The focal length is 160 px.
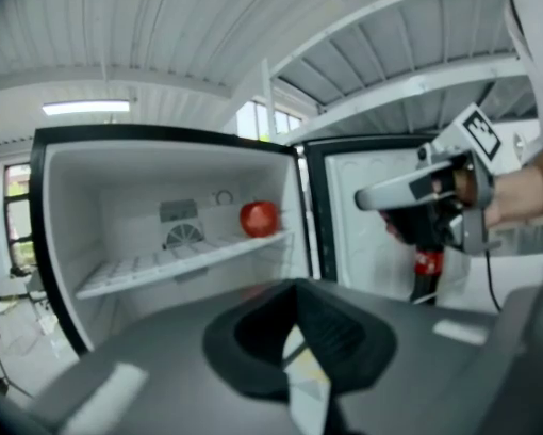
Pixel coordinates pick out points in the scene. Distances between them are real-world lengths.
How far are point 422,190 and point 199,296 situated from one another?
19.01 inches

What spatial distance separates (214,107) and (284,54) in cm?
165.6

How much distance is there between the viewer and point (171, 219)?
13.83 inches

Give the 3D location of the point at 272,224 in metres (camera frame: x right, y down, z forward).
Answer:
(0.001, 0.013, 0.305)

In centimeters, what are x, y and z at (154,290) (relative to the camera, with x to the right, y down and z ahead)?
(-26.5, 16.9, 31.9)

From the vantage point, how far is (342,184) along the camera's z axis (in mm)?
284

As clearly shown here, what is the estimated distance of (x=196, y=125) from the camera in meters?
3.033

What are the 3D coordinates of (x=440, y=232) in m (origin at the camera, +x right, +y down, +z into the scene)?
(0.199, 0.025, 0.133)

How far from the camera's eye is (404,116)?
0.472 meters

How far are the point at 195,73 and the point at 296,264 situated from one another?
2583 millimetres

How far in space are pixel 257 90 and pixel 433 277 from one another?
251.0 centimetres

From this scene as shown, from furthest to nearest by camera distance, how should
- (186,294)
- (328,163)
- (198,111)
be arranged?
(198,111), (186,294), (328,163)

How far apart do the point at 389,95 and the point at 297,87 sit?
728 mm

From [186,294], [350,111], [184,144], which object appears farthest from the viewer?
[350,111]

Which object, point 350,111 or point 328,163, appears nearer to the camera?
point 328,163

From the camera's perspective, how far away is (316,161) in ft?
0.906

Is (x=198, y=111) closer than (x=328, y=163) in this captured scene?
No

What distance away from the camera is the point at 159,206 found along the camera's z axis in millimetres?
333

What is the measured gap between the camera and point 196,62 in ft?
4.543

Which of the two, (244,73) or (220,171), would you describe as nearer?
(220,171)

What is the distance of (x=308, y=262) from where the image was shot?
13.09 inches

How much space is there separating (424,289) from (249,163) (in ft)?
1.458

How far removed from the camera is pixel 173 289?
13.65 inches
